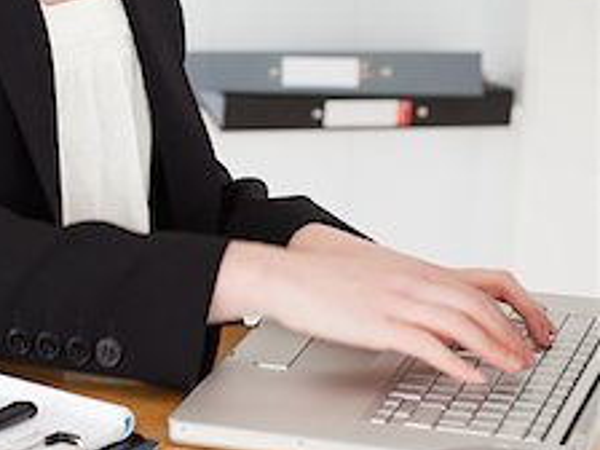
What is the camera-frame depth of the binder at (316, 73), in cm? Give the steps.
Edges: (187, 73), (483, 73)
Real size parallel to the image plane ≈ 30.9 cm
Size in the image = 483 − 187 = 296 px
Focal length ≈ 3220 px
Depth = focal length × real size / size in the image = 3220 × 30.9 / 296 = 336.1 cm
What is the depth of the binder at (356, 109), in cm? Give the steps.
Edges: (203, 111), (514, 105)
Real size parallel to the image plane ≈ 32.3 cm
Size in the image = √((514 − 203)² + (111 − 105)²) = 311 px
Depth = focal length × real size / size in the image = 3220 × 32.3 / 311 = 334.4 cm
